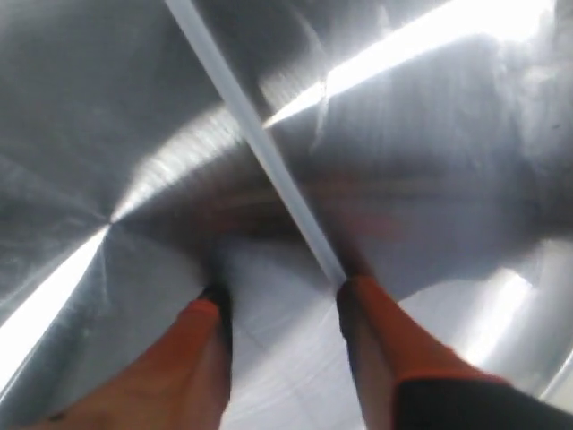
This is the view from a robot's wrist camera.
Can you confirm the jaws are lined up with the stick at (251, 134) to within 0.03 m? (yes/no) no
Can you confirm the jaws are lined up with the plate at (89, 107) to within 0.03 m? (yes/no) no
